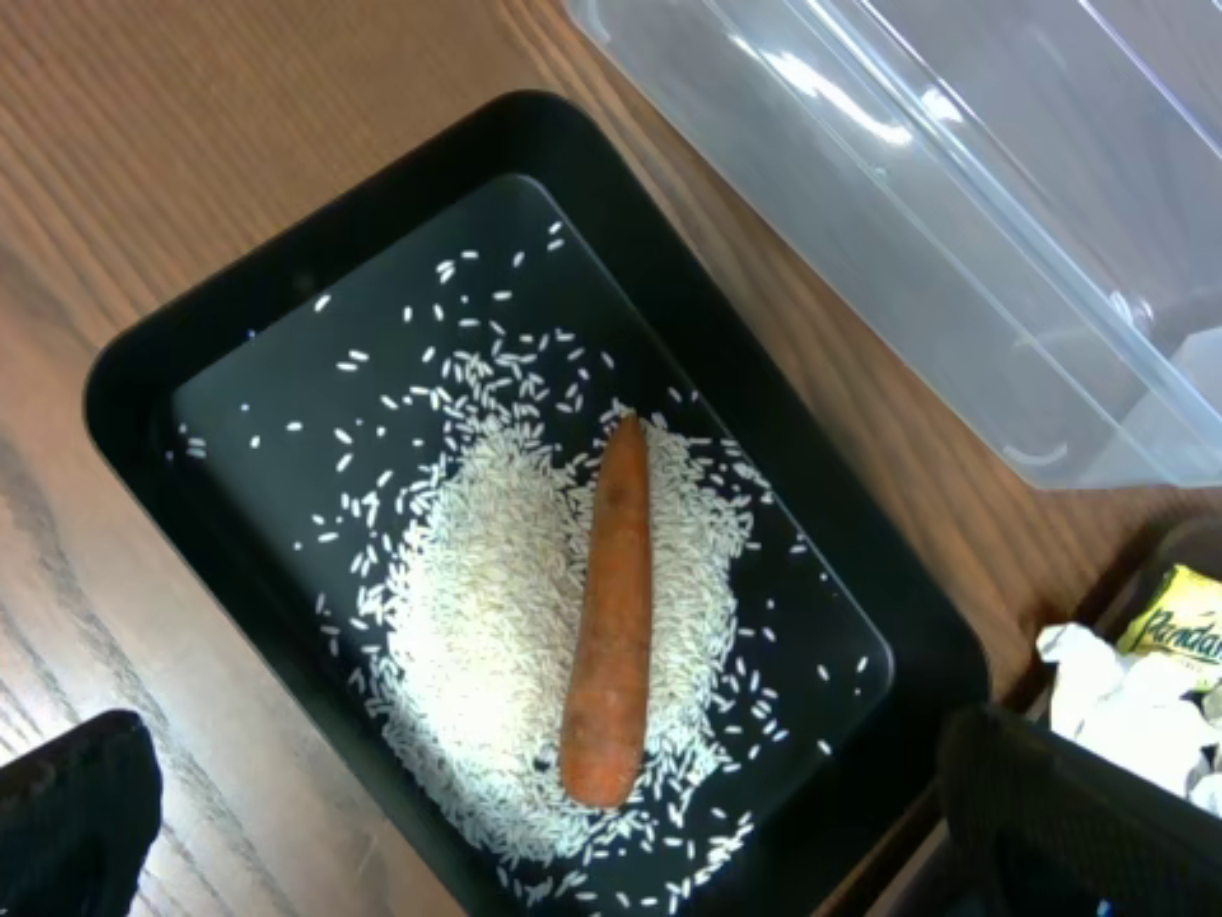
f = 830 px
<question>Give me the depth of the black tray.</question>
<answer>The z-distance from the camera to the black tray is 30.6 cm.</answer>
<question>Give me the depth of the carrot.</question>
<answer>The z-distance from the camera to the carrot is 26.4 cm.</answer>
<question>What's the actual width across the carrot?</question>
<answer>The carrot has a width of 2.2 cm.</answer>
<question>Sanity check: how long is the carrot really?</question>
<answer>A ruler laid along the carrot would read about 13.0 cm.</answer>
